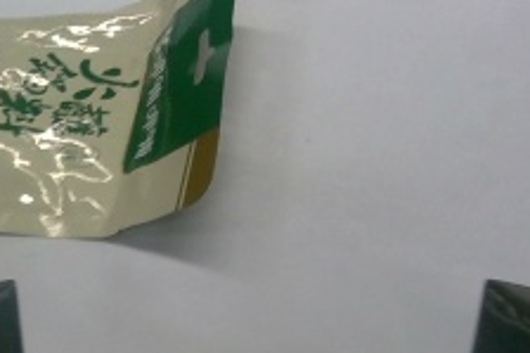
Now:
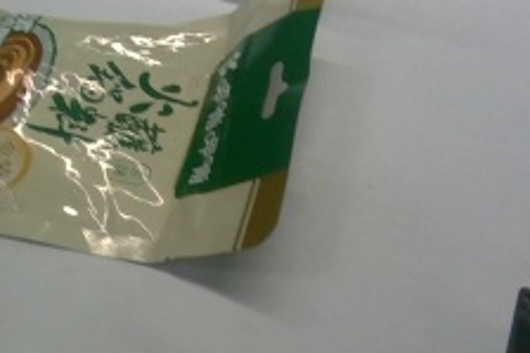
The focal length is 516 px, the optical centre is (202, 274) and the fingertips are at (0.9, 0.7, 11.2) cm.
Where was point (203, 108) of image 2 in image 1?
[144, 87]
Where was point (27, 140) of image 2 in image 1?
out of view
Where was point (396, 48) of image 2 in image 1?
[321, 7]
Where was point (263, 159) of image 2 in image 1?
[197, 121]
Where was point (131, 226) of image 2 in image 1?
[84, 206]
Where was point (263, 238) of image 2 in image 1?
[202, 193]
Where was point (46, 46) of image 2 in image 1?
out of view
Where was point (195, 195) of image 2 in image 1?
[141, 168]
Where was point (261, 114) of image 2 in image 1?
[193, 81]
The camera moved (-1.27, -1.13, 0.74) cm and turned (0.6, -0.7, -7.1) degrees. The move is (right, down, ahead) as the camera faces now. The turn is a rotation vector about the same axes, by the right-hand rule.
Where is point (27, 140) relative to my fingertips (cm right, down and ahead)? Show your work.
Same point in image 1: out of view, so can't triangulate
Depth by eye ≈ 20.0 cm
Right of the camera = (x - centre x) × depth / focal length = (27 - 202) × 20.0 / 516 = -6.8 cm
Down from the camera = (y - centre y) × depth / focal length = (140 - 274) × 20.0 / 516 = -5.2 cm
Offset = (right, down, depth) - fingertips = (-6.8, -5.2, 20.0) - (0.9, 0.7, 11.2) = (-7.7, -5.9, 8.8) cm
Would the fingertips close on that exact spot? no
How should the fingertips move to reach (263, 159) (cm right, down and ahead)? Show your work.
Same point in image 1: (197, 121)
Lens distortion: small
Without the rotation = (197, 121) rotated by (-0.6, 0.7, 7.1) degrees = (222, 128)
Shift in x = 222 - 263 = -41 px
Pixels from centre = 222 - 202 = 20 px
Depth = (focal length × move right - pixels from centre × move ahead) / shift = (516 × (-1.27) - 20 × 0.74) / (-41) = (-655.32 - 14.8) / (-41) = -670.12 / (-41) = 16.3 cm
Right of the camera = (x - centre x) × depth / focal length = (263 - 202) × 16.3 / 516 = 1.9 cm
Down from the camera = (y - centre y) × depth / focal length = (159 - 274) × 16.3 / 516 = -3.6 cm
Offset = (right, down, depth) - fingertips = (1.9, -3.6, 16.3) - (0.9, 0.7, 11.2) = (1.0, -4.3, 5.1) cm
Would the fingertips close on that exact spot? no
